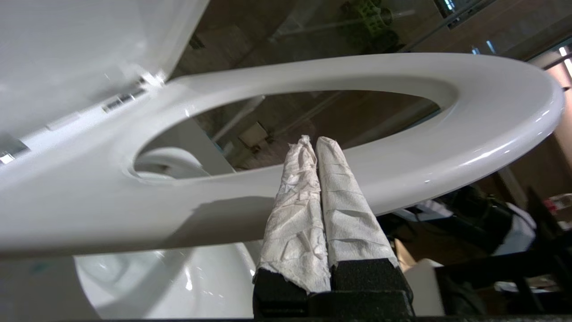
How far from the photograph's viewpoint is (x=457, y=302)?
340mm

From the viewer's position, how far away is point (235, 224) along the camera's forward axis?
168mm

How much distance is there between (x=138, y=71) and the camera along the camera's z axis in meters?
0.42

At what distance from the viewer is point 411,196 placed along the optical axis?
14.9 cm
